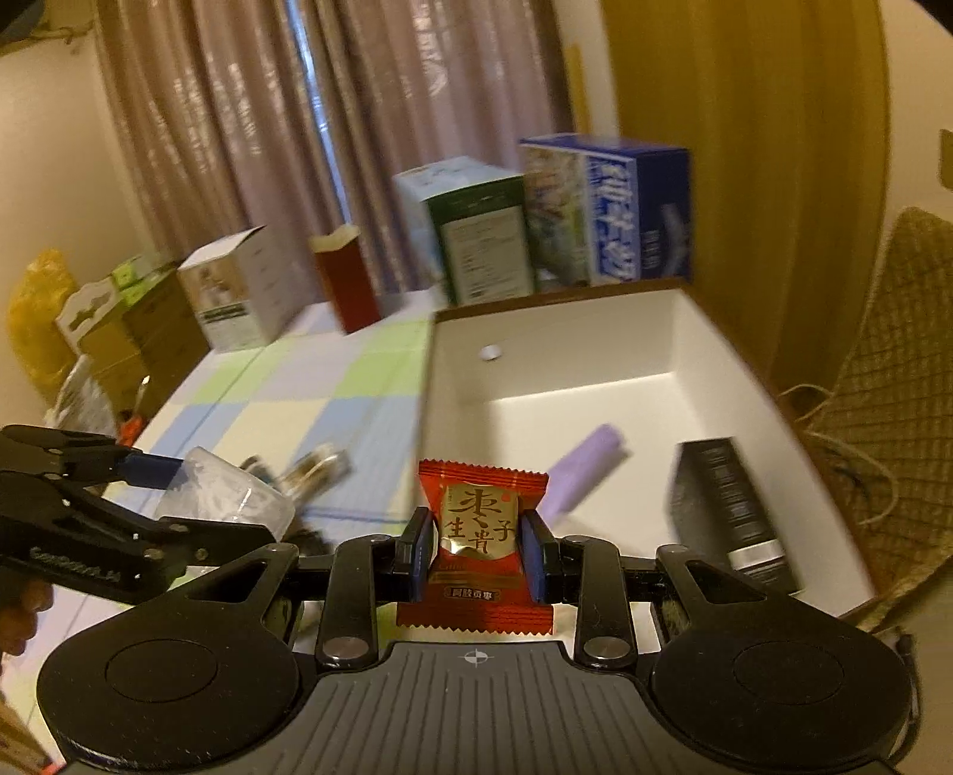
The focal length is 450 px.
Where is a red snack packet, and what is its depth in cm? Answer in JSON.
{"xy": [477, 588], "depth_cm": 12.1}
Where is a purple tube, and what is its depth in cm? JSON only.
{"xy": [573, 474], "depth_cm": 36.2}
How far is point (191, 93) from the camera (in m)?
1.092
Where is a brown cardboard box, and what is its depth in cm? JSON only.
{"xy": [153, 337], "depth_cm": 110.4}
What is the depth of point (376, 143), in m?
1.264
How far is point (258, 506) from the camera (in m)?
0.185
